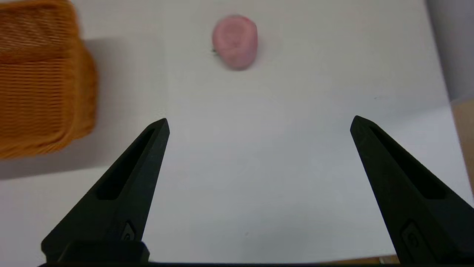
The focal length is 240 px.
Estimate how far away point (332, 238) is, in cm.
31.4
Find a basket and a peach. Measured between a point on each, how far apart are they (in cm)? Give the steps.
Basket: pixel (40, 92), depth: about 35.8 cm
Peach: pixel (235, 41), depth: about 31.9 cm
Gap across the image: about 30.0 cm
Depth gap = 35.8 - 31.9 = 3.9 cm
Straight-line distance = sqrt(gap across the image^2 + depth gap^2) = sqrt(30.0^2 + 3.9^2) = 30.3 cm
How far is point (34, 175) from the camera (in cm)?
34.3
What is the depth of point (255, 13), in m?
0.365
